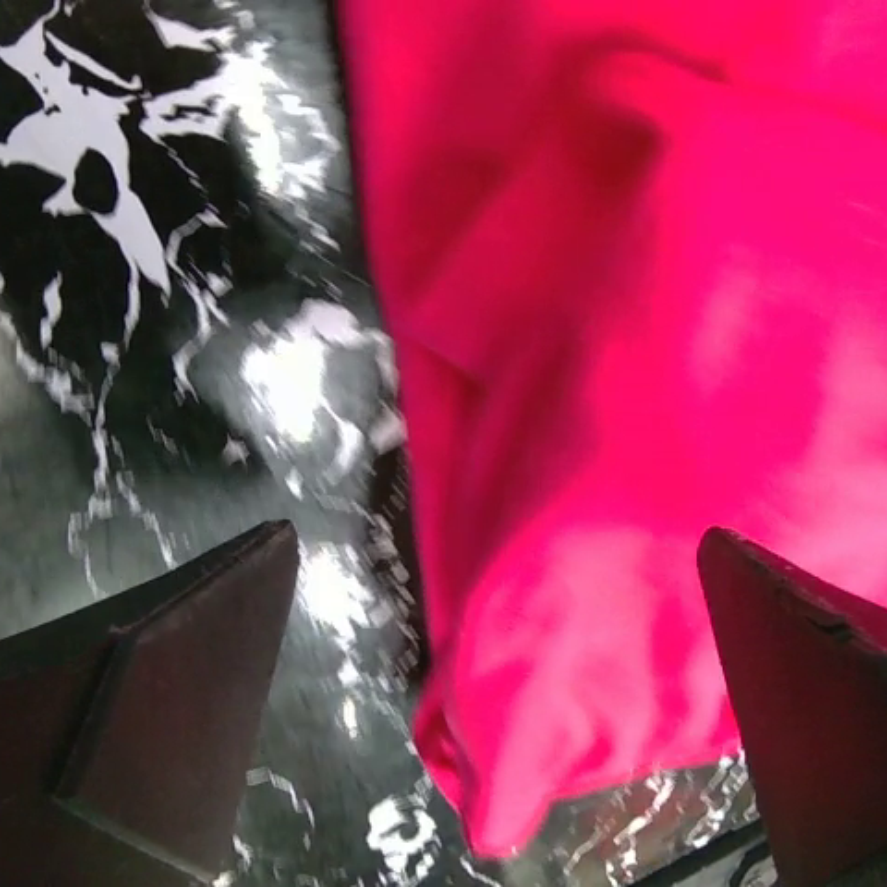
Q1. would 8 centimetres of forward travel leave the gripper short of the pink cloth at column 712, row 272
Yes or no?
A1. no

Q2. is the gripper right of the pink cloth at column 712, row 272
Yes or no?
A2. no

